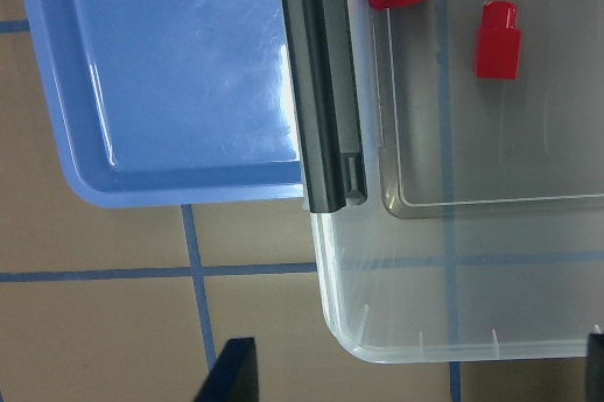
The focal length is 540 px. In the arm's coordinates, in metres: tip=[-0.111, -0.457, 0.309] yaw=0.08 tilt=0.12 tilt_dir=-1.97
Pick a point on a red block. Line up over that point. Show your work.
Red block: pixel (498, 40)
Where the gripper would land: (413, 140)
Error right in the image ≈ 0.063 m
Error up in the image ≈ 0.084 m
Image right, in the arm's axes = (cos(yaw), sin(yaw)) = (cos(0.08), sin(0.08)) = (0.997, 0.080)
Image up, in the arm's axes = (-sin(yaw), cos(yaw)) = (-0.080, 0.997)
Move = error right × image right + error up × image up = 0.063 × (0.997, 0.080) + 0.084 × (-0.080, 0.997) = (0.056, 0.089) m
New position = tip + move = (-0.111, -0.457) + (0.056, 0.089) = (-0.055, -0.368) m
Distance to move = √(0.056² + 0.089²) = 0.105 m
Lined up to begin with (within 0.02 m)? 0.105 ≥ 0.02, so no
